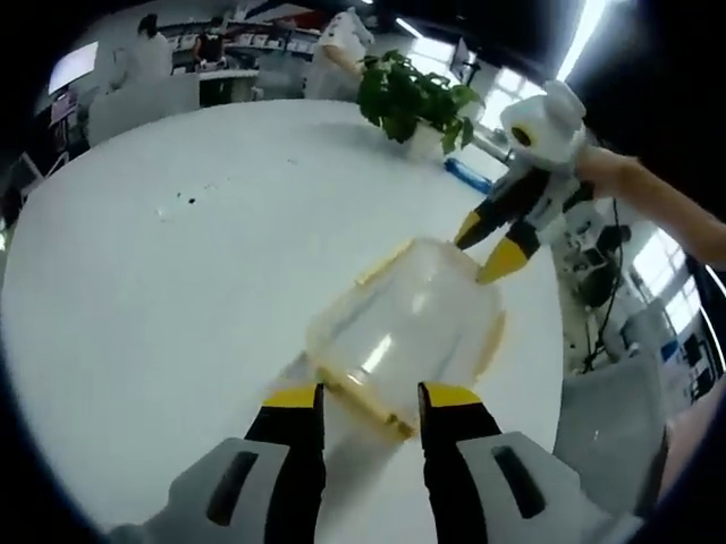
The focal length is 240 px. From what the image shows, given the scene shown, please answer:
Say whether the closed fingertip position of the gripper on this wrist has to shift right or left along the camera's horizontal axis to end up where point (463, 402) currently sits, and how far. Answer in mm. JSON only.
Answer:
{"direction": "right", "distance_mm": 41}

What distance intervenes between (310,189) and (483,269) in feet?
0.912

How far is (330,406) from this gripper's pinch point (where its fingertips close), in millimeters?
74

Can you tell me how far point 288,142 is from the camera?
461mm

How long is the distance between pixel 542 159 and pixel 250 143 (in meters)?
0.512

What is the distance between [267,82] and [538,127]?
2105 mm

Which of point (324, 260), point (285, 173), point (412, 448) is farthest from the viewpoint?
point (285, 173)

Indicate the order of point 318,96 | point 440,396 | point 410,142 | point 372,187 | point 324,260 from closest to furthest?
point 440,396, point 324,260, point 372,187, point 410,142, point 318,96

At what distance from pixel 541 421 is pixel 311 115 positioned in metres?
0.972

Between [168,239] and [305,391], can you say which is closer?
[305,391]

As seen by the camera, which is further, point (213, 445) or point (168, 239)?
point (168, 239)

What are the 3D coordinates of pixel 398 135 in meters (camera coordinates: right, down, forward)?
(0.076, -0.365, 0.564)

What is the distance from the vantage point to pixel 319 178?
0.384 m

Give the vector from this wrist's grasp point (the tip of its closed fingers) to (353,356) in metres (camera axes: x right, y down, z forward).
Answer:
(-0.011, 0.017, 0.062)

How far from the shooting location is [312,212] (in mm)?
316

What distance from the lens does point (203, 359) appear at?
0.150 m

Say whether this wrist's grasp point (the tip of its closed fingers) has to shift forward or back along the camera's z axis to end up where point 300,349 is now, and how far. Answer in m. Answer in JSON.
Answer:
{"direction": "forward", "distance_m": 0.066}

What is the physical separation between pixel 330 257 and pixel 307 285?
49mm

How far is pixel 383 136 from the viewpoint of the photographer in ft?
2.363

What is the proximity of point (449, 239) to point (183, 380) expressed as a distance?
405 mm

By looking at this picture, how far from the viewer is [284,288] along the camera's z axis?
0.223 meters

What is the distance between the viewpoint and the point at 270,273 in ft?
0.749

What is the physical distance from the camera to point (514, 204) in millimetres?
212

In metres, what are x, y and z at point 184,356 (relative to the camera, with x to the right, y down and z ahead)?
(-0.151, 0.068, 0.144)

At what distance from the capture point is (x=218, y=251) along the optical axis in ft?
0.728

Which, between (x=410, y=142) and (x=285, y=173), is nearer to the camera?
(x=285, y=173)

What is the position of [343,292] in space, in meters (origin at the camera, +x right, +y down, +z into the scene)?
(-0.028, 0.021, 0.245)
